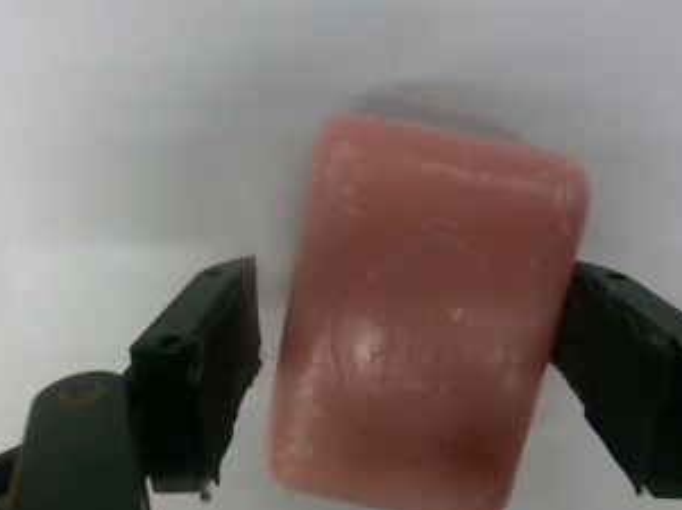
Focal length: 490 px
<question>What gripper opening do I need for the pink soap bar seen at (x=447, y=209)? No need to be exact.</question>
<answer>Around 5 centimetres across.</answer>
